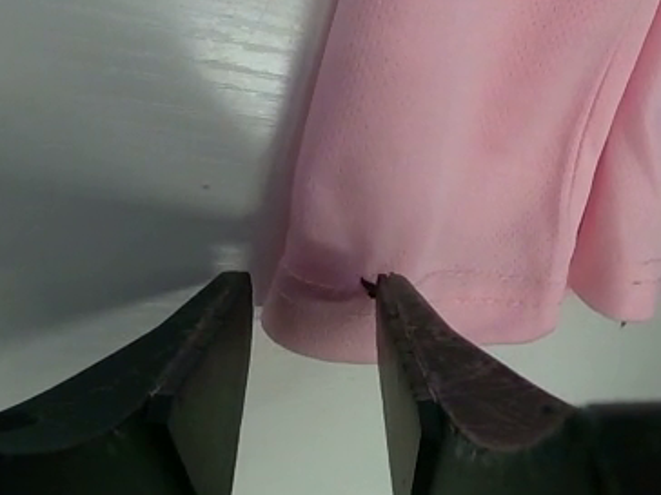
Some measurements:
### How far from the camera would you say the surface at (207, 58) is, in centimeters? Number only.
12.5

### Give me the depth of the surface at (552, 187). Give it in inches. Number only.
6.8

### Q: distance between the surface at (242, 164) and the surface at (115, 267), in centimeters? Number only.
3.2

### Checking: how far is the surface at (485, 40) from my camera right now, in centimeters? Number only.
14.5

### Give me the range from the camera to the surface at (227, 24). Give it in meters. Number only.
0.124

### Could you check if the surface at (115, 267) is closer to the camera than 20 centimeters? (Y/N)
Y

